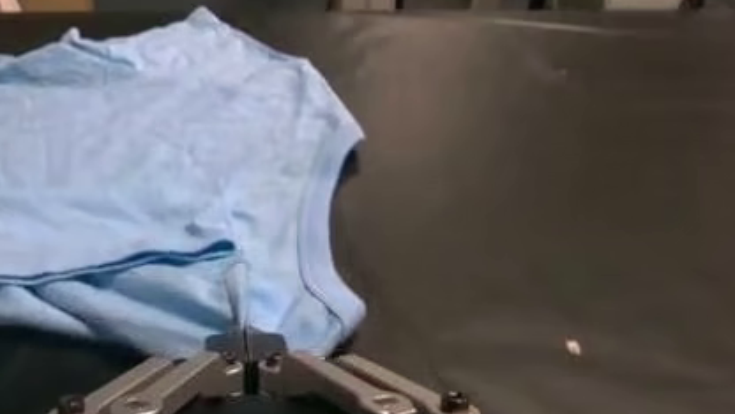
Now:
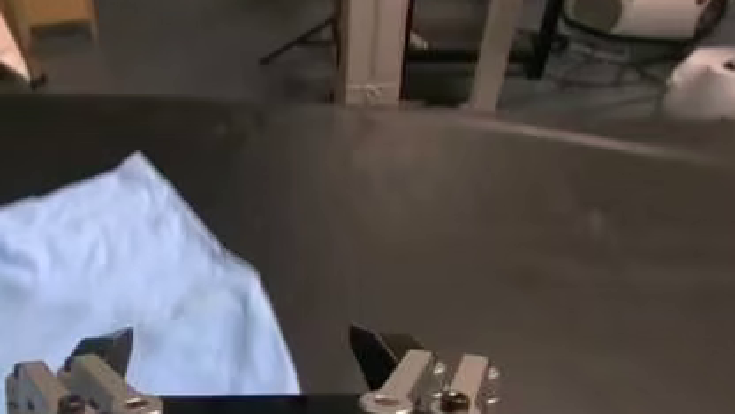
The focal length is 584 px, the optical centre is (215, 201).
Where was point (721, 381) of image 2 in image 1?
[664, 167]
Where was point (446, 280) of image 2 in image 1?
[431, 116]
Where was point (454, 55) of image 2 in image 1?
hidden
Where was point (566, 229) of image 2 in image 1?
[536, 82]
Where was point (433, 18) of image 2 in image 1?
[423, 8]
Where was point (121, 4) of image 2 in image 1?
[119, 5]
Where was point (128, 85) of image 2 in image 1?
hidden
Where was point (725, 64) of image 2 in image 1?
hidden
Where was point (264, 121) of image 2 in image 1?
[267, 23]
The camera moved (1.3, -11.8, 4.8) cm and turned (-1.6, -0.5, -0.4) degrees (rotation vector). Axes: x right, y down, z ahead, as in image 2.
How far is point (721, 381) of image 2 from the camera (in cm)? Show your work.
Match in image 1: (664, 167)
Lens distortion: small
Without the rotation = (664, 167) rotated by (1.6, 0.5, 0.4) degrees = (673, 154)
Disparity in y = 154 - 381 = -227 px
Pixels from centre = 154 - 201 = -47 px
Depth = (focal length · move down - pixels from centre · move ahead) / disparity = (584 · (-11.8) - (-47) · 4.8) / (-227) = (-6891.2 - (-225.6)) / (-227) = -6665.6 / (-227) = 29.4 cm
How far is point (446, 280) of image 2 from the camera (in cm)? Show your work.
Match in image 1: (431, 116)
Lens distortion: small
Without the rotation = (431, 116) rotated by (1.6, 0.5, 0.4) degrees = (438, 101)
Disparity in y = 101 - 280 = -179 px
Pixels from centre = 101 - 201 = -100 px
Depth = (focal length · move down - pixels from centre · move ahead) / disparity = (584 · (-11.8) - (-100) · 4.8) / (-179) = (-6891.2 - (-480)) / (-179) = -6411.2 / (-179) = 35.8 cm
